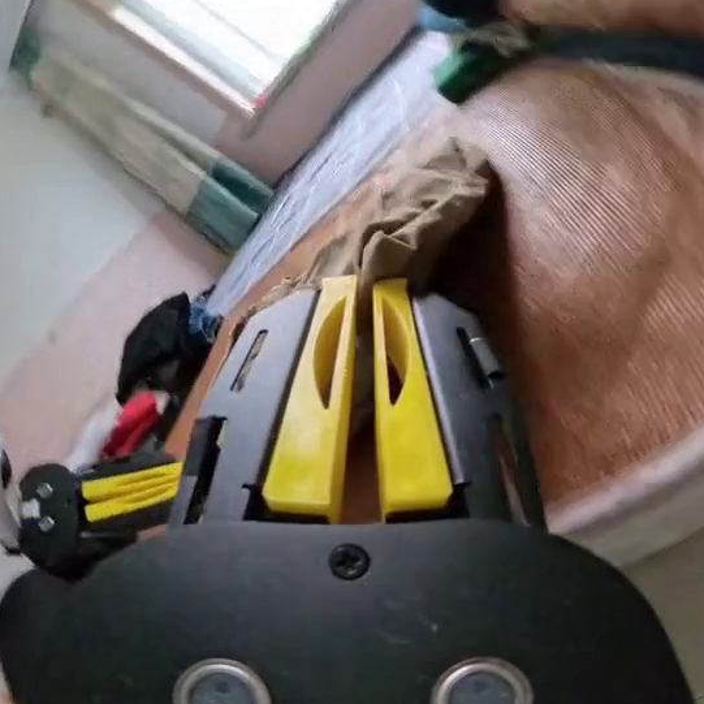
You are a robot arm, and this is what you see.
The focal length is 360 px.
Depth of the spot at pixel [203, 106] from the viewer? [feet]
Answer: About 7.4 ft.
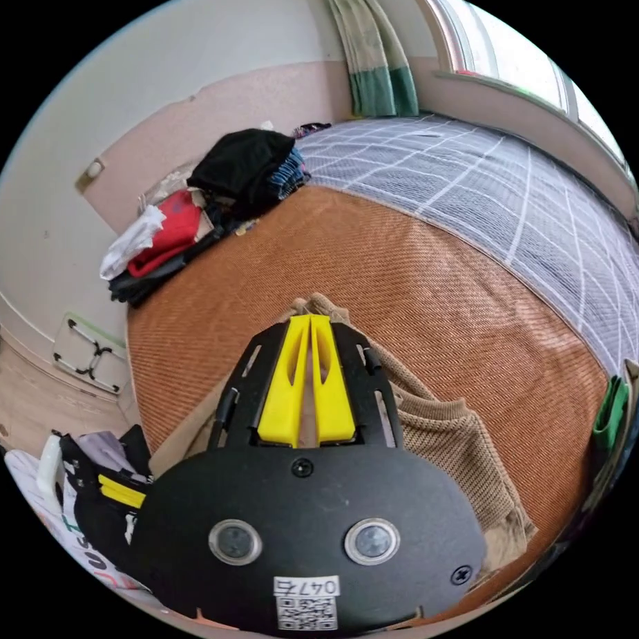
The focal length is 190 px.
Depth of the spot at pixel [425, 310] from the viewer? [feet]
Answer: About 0.9 ft.
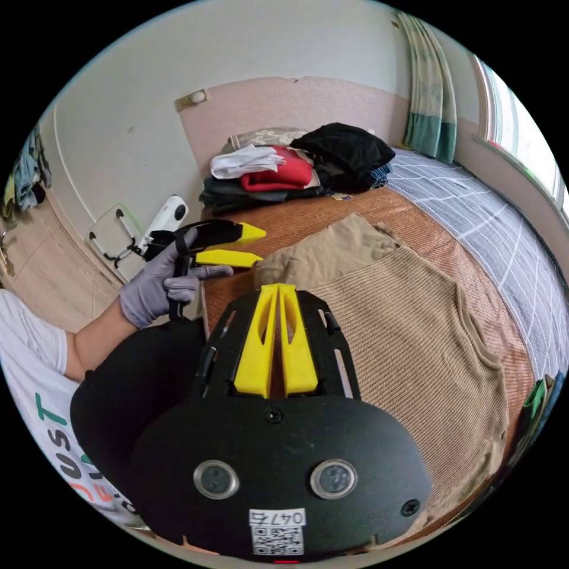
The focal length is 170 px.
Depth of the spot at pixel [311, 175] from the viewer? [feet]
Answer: About 1.8 ft.
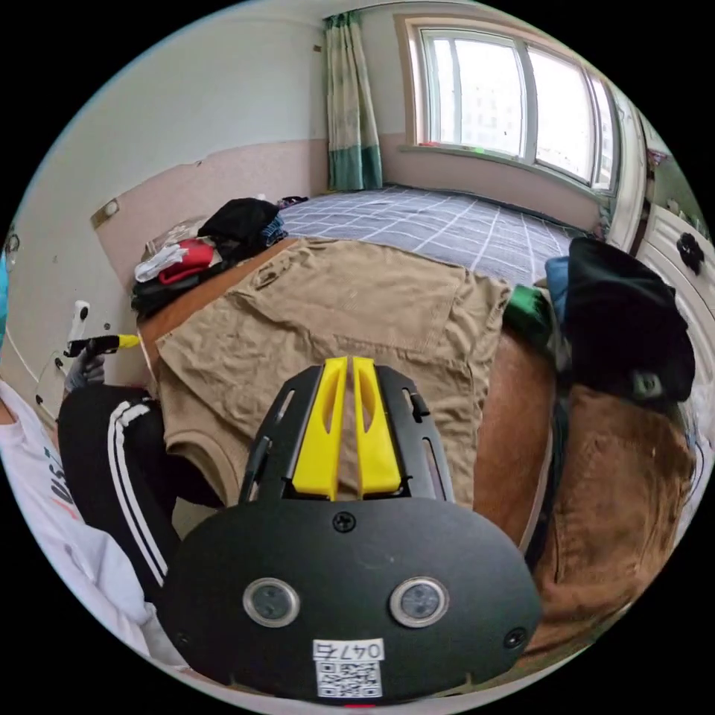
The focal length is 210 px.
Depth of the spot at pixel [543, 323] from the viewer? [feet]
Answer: About 1.2 ft.
